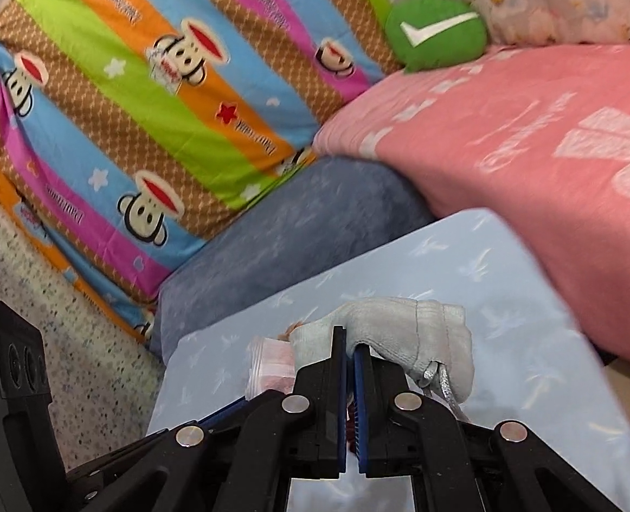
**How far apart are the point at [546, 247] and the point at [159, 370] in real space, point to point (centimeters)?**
106.4 cm.

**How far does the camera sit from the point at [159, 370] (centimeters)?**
95.0 cm.

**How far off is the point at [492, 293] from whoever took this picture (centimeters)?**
33.6 cm.

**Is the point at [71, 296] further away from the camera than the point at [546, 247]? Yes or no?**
Yes.

